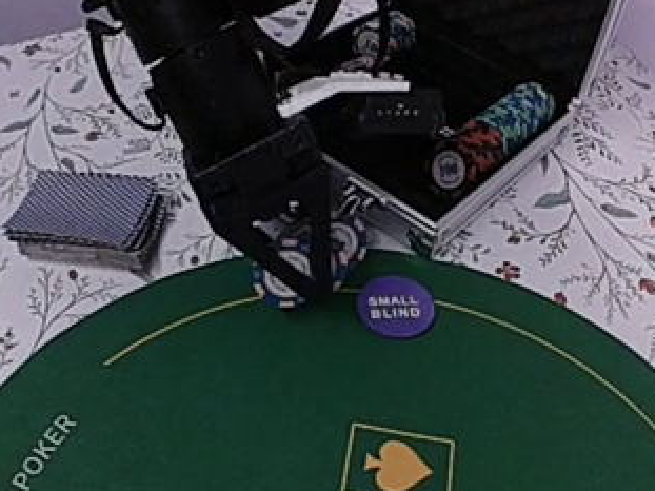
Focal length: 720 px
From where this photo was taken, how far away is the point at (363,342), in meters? 0.409 metres
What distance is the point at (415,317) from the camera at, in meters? 0.421 metres
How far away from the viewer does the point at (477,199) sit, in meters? 0.474 metres
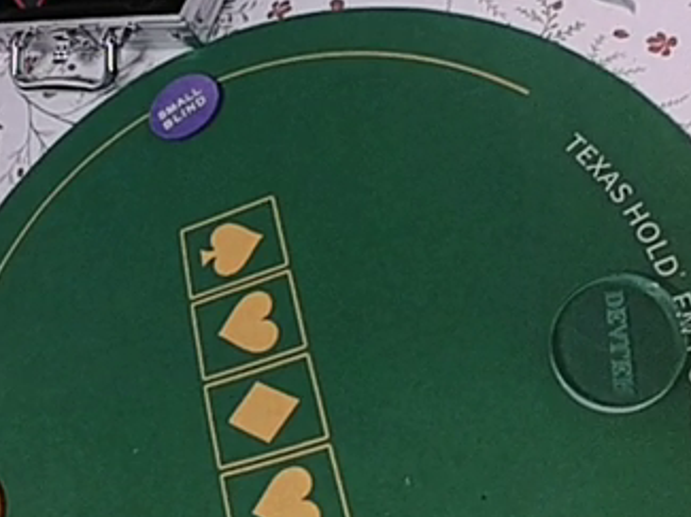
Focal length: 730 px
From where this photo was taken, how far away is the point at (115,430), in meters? 0.347 metres
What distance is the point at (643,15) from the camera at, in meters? 0.363 metres
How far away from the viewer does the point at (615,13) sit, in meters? 0.369 metres
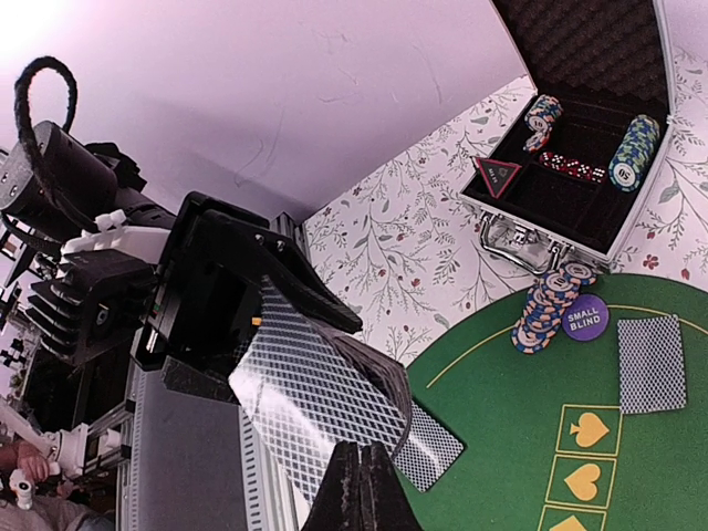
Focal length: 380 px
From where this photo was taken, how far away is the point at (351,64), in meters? 0.554 metres
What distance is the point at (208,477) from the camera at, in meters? 0.478 metres
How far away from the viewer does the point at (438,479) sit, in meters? 0.311 metres
